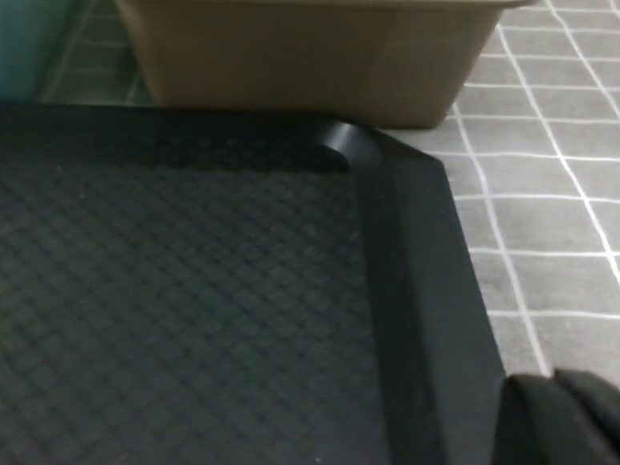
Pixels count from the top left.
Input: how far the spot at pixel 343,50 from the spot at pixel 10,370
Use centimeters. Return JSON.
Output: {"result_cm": 21.8}
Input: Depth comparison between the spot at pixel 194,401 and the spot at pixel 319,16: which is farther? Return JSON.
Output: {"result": "spot at pixel 319,16"}
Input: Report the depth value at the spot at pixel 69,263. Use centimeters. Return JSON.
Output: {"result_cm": 32.2}
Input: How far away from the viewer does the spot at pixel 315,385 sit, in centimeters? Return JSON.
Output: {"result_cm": 28.2}
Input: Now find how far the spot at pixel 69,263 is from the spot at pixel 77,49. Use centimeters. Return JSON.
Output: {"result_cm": 20.4}
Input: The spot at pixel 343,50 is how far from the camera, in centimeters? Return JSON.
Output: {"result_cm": 37.1}
